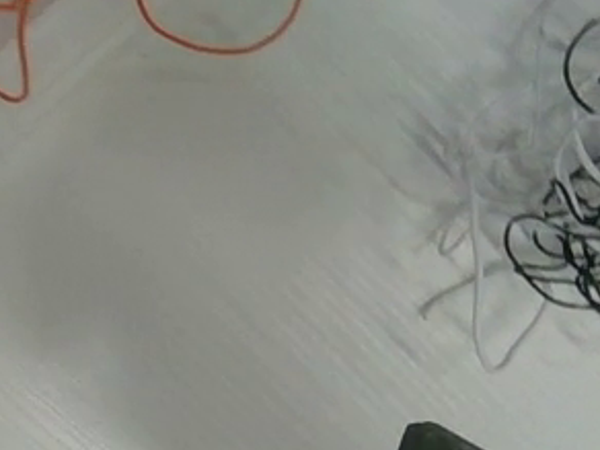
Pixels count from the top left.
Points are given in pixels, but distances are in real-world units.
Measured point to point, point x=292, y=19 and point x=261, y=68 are 2.1 centimetres apart.
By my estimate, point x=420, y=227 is 34.4 centimetres from the camera.
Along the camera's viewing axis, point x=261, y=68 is 33.3 centimetres out.
